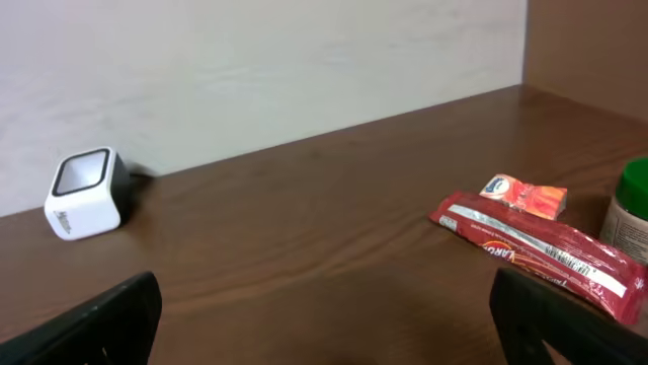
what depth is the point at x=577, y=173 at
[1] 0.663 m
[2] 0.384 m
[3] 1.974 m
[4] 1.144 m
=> 2
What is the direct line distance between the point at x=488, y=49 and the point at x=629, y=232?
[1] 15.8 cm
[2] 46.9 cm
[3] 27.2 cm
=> 2
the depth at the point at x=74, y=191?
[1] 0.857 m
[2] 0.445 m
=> 2
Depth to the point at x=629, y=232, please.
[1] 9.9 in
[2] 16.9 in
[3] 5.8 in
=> 1
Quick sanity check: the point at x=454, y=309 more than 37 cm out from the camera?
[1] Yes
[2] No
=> 2
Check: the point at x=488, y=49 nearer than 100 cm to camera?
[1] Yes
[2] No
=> 1
